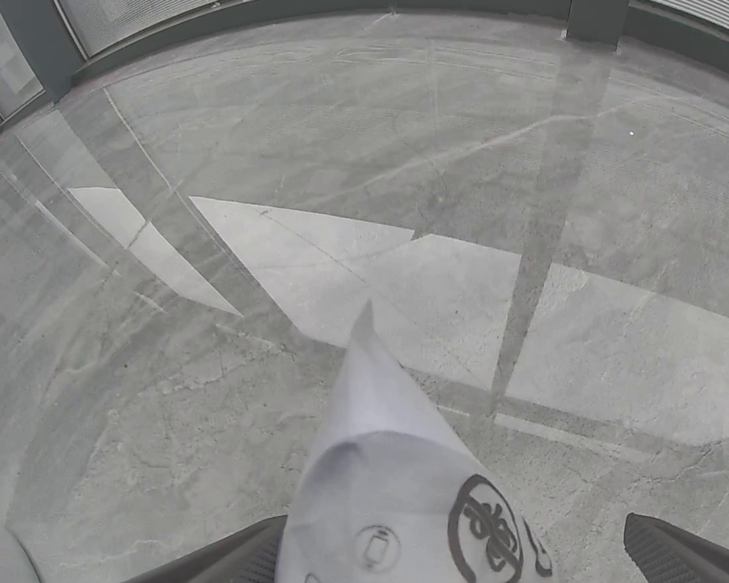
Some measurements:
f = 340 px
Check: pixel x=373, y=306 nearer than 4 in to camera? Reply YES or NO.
NO.
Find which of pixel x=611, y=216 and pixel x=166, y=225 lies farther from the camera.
Ranking pixel x=611, y=216 and pixel x=166, y=225 by depth, the farther comes out as pixel x=166, y=225.
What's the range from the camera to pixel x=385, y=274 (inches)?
Measured from the camera, pixel x=385, y=274 is 7.0 in away.
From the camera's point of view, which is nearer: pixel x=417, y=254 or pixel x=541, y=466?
Of the two, pixel x=417, y=254 and pixel x=541, y=466, the one nearest the camera is pixel x=541, y=466.
